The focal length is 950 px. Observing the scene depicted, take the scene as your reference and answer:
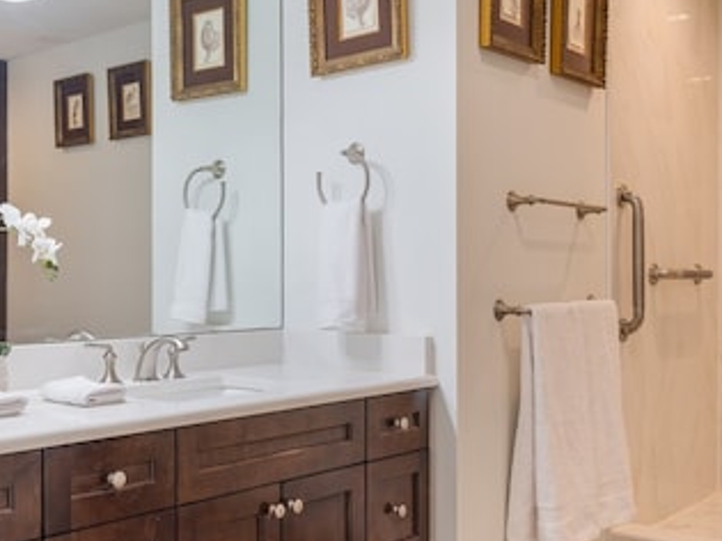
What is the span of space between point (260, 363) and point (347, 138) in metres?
0.69

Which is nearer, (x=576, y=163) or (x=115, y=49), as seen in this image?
(x=115, y=49)

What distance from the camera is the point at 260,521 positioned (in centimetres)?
198

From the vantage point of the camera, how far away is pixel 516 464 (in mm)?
2598

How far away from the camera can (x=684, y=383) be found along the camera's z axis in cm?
372

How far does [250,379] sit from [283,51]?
97 centimetres

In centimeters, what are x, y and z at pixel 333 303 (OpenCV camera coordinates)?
(-7, 9, 247)

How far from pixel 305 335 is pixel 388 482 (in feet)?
1.82

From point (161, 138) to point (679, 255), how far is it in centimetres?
207

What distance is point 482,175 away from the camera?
251 centimetres

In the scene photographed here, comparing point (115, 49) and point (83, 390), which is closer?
point (83, 390)

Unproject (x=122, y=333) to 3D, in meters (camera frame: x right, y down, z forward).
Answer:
(-0.61, 0.16, 2.40)

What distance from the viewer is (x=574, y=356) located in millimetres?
2696

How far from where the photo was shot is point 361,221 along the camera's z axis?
98.0 inches

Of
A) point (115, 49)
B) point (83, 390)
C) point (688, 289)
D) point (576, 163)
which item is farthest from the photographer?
point (688, 289)

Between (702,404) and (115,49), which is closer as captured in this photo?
(115,49)

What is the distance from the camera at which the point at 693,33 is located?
149 inches

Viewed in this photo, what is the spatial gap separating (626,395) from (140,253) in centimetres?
174

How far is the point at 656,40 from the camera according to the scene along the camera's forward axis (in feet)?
11.5

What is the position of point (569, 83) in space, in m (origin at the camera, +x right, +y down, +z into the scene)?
(0.61, -0.56, 2.93)

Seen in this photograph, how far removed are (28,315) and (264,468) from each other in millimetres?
683

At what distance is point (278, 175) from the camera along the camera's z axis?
2.77 metres

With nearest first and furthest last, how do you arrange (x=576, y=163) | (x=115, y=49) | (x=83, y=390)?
(x=83, y=390), (x=115, y=49), (x=576, y=163)
